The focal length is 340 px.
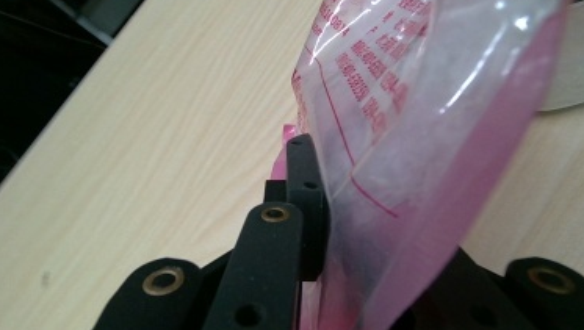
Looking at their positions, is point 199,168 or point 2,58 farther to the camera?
point 2,58

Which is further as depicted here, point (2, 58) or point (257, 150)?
point (2, 58)

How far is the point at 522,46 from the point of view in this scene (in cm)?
5.4

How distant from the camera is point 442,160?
0.06 meters

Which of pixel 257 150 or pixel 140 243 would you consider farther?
pixel 140 243

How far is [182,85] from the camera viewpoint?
31.6 centimetres

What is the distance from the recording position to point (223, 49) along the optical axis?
30.8cm

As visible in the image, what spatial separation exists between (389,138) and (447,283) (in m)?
0.03

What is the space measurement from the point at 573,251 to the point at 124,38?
19.08 inches

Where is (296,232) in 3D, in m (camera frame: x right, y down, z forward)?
(0.001, 0.014, 0.070)

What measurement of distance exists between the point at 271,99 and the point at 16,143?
137.2 cm

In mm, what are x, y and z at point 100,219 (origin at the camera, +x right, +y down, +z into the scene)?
(-164, 47, 293)

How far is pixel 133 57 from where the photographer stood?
1.298 ft

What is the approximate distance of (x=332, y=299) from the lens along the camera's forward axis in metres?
0.08

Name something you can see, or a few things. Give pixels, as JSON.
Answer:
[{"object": "sachet", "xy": [426, 108]}]

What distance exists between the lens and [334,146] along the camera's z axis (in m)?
0.10

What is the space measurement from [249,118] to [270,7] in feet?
0.38

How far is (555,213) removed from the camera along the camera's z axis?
0.446 feet
